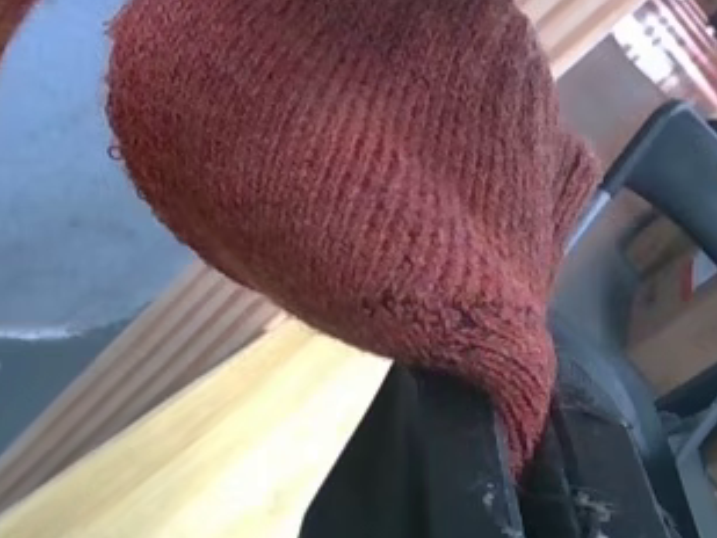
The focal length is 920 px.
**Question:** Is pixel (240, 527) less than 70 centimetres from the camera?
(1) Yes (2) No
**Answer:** 1

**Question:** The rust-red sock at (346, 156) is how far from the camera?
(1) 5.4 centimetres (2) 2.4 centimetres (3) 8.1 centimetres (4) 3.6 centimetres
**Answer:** 3

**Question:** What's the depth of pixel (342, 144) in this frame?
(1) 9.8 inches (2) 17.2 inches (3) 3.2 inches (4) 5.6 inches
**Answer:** 3

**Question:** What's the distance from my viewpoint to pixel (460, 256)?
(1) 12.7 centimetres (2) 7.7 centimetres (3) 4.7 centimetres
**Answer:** 2

